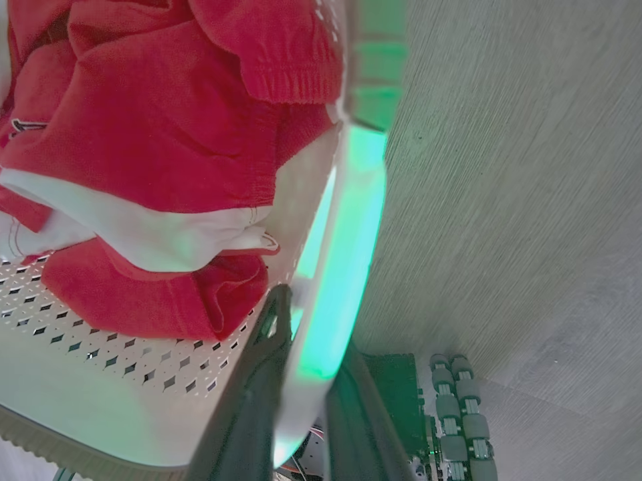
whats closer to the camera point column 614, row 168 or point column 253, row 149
Point column 253, row 149.

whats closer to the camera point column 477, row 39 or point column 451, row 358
Point column 477, row 39.

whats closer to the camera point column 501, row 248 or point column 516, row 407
Point column 501, row 248.

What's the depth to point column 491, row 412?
18.1 in.

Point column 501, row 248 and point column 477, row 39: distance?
8.1 in.

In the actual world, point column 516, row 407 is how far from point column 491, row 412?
1.3 in.

